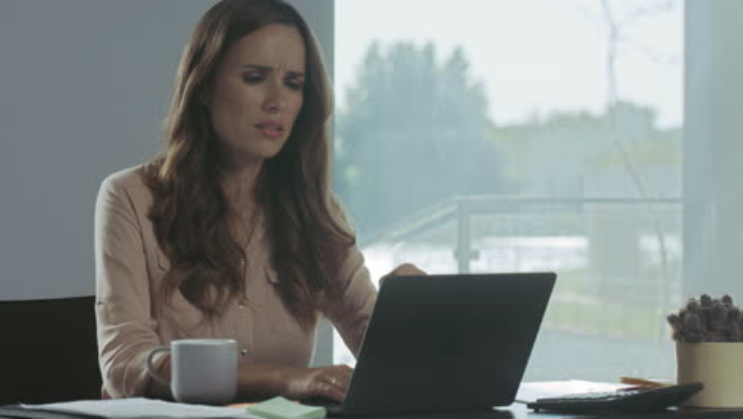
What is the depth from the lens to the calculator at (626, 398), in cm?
378.5
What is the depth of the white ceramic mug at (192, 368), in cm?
382.9
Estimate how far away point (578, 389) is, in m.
4.075
